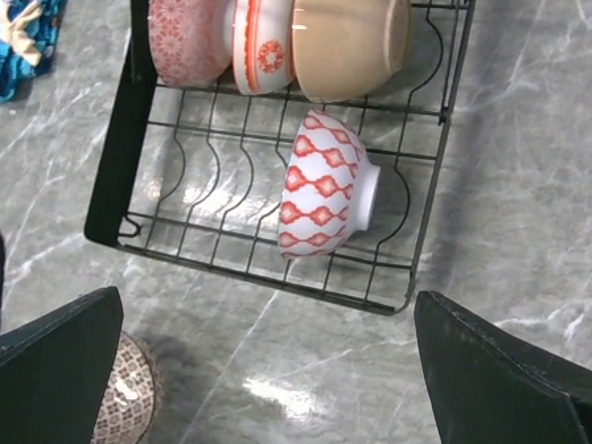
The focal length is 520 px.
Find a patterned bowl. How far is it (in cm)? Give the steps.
Pixel: (331, 176)
Opposite edges: (318, 254), (342, 123)
Apparent size = √((342 − 318)² + (254 − 123)²) = 133 px
Physical size ≈ 9.5 cm
Distance = focal length × physical size ÷ apparent size = 520 × 9.5 ÷ 133 = 37.1 cm
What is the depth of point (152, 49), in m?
0.411
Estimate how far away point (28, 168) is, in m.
0.579
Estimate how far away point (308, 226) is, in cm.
35.7
